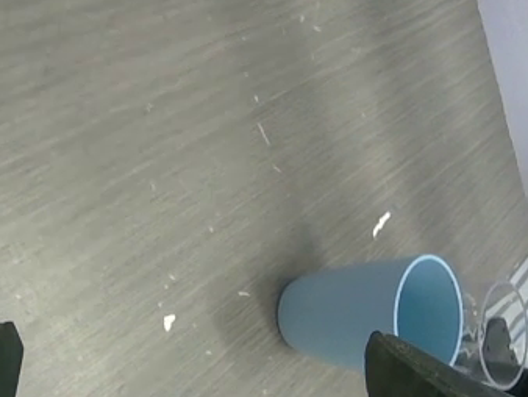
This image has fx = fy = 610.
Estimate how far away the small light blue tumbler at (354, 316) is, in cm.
39.7
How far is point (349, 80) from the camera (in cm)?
49.7
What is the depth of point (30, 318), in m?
0.32
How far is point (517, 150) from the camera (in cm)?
75.9
